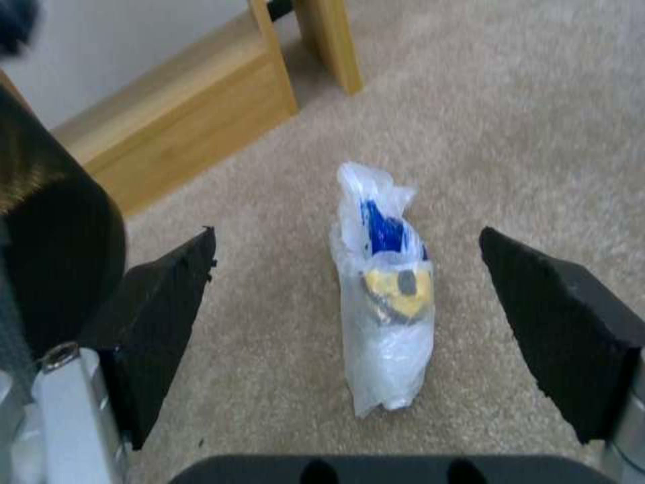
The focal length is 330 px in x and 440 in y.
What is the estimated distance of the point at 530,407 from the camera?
0.188 meters

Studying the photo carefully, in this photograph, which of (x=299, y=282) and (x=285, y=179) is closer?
(x=299, y=282)

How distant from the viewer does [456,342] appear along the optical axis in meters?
0.226

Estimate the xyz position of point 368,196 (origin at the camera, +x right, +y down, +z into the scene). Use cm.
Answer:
(3.3, -2.3, 24.1)

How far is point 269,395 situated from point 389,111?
329 mm

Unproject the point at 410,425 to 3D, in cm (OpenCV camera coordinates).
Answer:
(5.6, 9.0, 20.7)

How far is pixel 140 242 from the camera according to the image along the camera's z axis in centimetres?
48.8

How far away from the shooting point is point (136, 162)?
1.693 ft

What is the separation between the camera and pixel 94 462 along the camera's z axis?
56 millimetres

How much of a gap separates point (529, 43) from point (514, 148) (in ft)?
0.605

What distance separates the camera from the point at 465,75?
1.434 ft

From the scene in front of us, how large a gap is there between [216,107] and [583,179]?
477 mm

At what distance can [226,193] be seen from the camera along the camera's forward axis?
0.483 metres

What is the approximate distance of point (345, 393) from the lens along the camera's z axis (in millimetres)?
236

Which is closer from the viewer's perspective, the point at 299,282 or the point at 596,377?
the point at 596,377

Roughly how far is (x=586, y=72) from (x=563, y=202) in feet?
0.542

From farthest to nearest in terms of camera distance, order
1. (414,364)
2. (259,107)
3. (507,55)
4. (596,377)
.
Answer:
(259,107) > (507,55) > (414,364) > (596,377)

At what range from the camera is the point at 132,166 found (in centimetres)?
51.7

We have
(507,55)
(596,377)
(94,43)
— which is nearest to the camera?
(596,377)

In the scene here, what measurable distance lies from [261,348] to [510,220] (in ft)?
0.748

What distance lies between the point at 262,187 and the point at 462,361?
1.060ft

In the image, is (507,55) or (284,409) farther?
(507,55)

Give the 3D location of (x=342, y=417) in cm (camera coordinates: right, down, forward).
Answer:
(1.4, 9.4, 22.6)
